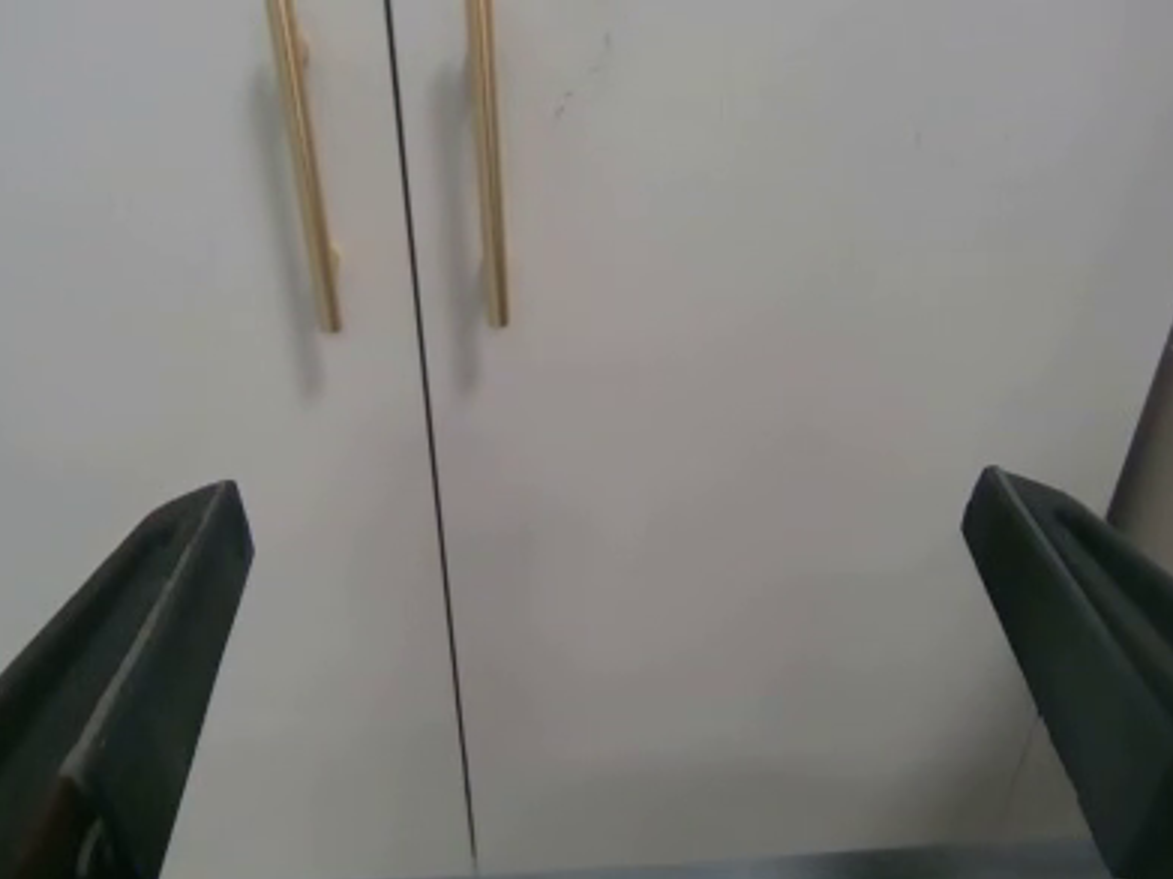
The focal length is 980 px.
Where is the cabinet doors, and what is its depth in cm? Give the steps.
Pixel: (784, 454)
Edges: (436, 435), (1132, 435)
Size in the image = 1132 - 436 = 696 px
Actual size ≈ 40.5 cm
Distance = focal length · actual size / size in the image = 980 · 40.5 / 696 = 57.0 cm
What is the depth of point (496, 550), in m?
0.575
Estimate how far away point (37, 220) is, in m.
0.439
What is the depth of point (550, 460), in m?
0.541
